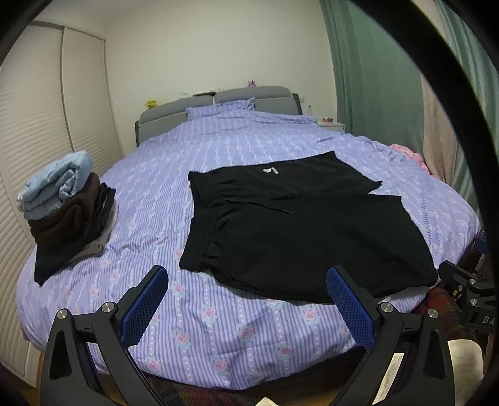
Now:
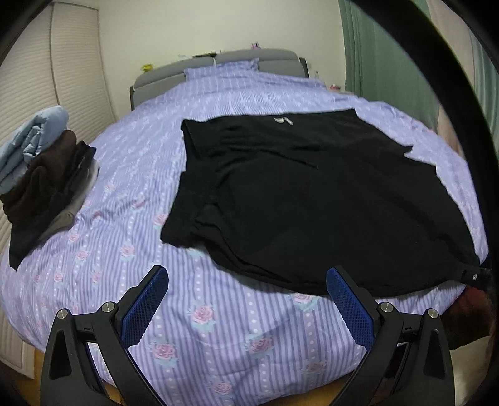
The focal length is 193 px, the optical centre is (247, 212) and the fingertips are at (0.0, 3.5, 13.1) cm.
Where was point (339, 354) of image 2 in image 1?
[301, 342]
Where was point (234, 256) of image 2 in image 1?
[229, 276]
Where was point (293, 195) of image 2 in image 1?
[269, 236]
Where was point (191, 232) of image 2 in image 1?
[201, 261]
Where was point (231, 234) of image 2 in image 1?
[227, 263]
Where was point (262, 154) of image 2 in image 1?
[249, 205]
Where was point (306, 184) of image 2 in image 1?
[280, 227]
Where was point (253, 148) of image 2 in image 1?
[243, 201]
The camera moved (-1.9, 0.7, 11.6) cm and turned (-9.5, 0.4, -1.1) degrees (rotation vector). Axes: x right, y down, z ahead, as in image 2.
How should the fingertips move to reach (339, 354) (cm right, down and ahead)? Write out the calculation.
Same point in image 1: (301, 342)
Lens distortion: too large to triangulate
Depth ~ 13.6 cm
Right of the camera ~ 9.2 cm
Down from the camera ~ 14.1 cm
From the fingertips = (right, down, depth) - fingertips = (9.2, 14.1, 13.6) - (0.0, 3.5, 13.1) = (9.2, 10.6, 0.5) cm
Would closing now pinch that exact spot? no
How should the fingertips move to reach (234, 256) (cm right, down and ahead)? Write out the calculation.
Same point in image 1: (229, 276)
Lens distortion: too large to triangulate
Depth ~ 18.4 cm
Right of the camera = (x - centre x) * depth / focal length = (234 - 247) * 18.4 / 193 = -1.2 cm
Down from the camera = (y - centre y) * depth / focal length = (256 - 212) * 18.4 / 193 = 4.2 cm
From the fingertips = (right, down, depth) - fingertips = (-1.2, 4.2, 18.4) - (0.0, 3.5, 13.1) = (-1.2, 0.7, 5.3) cm
Would closing now pinch that exact spot? no
